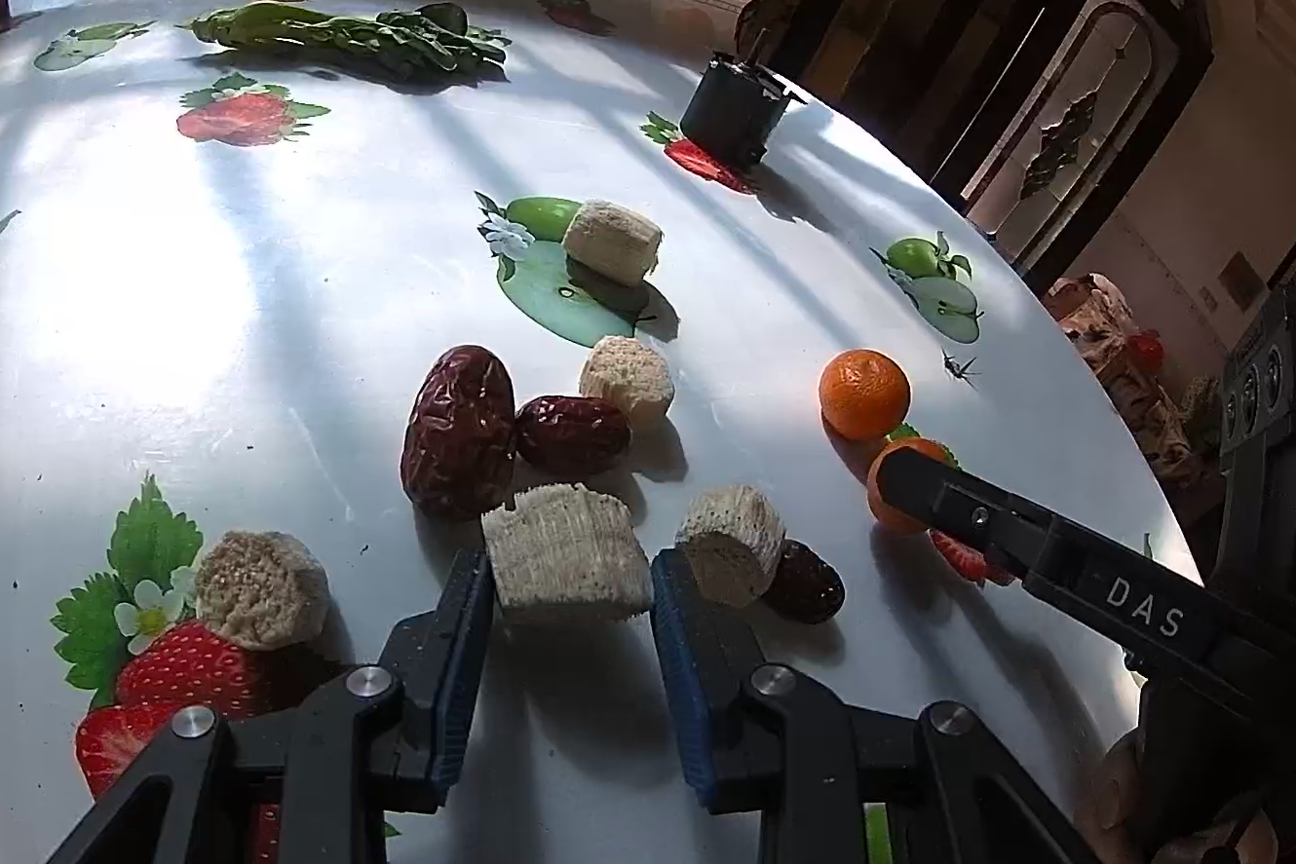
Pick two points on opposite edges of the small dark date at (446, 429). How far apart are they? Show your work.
Actual size ≈ 2.5 cm
Opposite edges: (408, 425), (515, 439)
Apparent size = √((515 - 408)² + (439 - 425)²) = 108 px
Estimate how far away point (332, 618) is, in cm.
11.6
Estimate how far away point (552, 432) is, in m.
0.147
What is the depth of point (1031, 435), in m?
0.272
